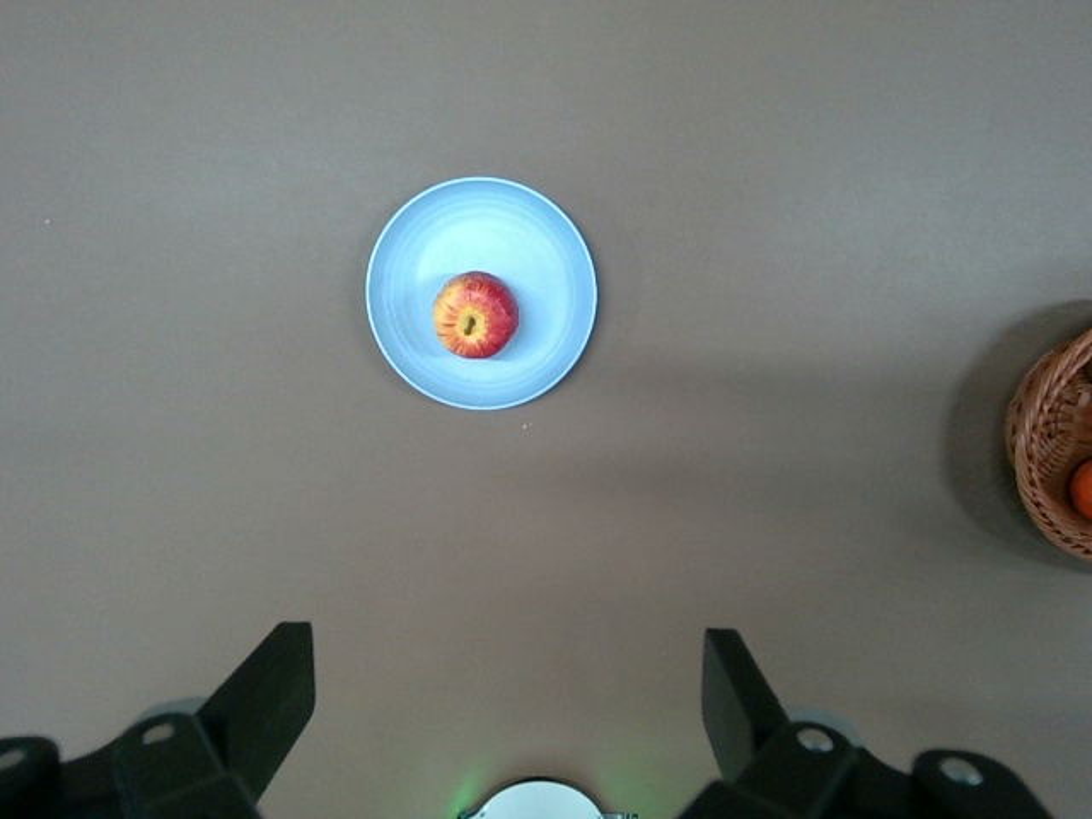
1. I'm curious how wide the light blue plate is. (in millimetres)
202 mm
2. Can you tell how far the apple is from the camera, in millimetres?
538 mm
